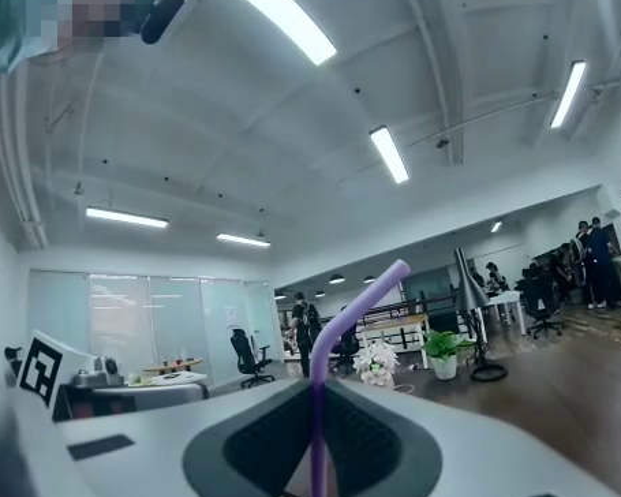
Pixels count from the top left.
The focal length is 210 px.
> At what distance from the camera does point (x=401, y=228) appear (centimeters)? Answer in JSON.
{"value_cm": 406}
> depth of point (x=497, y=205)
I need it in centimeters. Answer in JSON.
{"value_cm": 297}
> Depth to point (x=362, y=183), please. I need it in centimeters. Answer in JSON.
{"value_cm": 435}
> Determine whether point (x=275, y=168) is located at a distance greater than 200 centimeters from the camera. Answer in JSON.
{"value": true}
